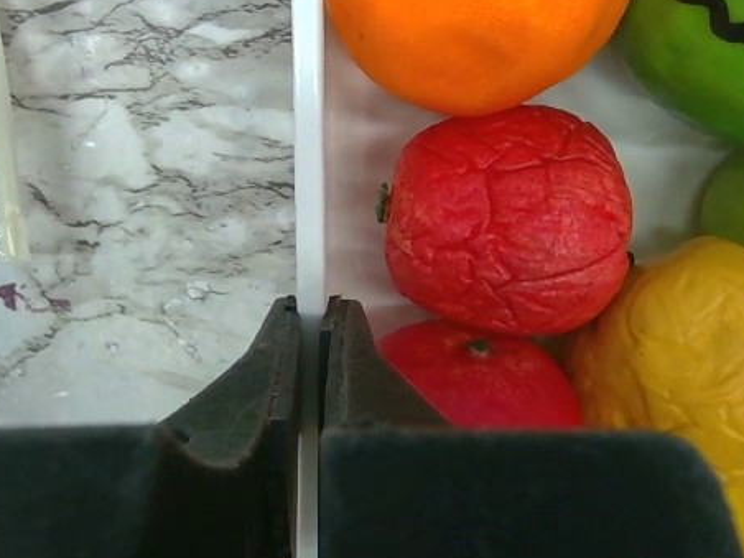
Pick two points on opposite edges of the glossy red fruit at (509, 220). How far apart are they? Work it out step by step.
Real size ≈ 6.0 cm
Opposite edges: (387, 220), (631, 220)
Apparent size = 631 - 387 = 244 px
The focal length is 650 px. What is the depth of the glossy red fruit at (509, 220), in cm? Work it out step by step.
Depth = focal length · real size / apparent size = 650 · 6.0 / 244 = 16.0 cm
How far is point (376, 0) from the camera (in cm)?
13.7
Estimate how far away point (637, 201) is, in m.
0.206
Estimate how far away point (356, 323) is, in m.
0.125
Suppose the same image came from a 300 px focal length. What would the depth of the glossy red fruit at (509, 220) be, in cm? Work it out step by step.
Depth = focal length · real size / apparent size = 300 · 6.0 / 244 = 7.4 cm
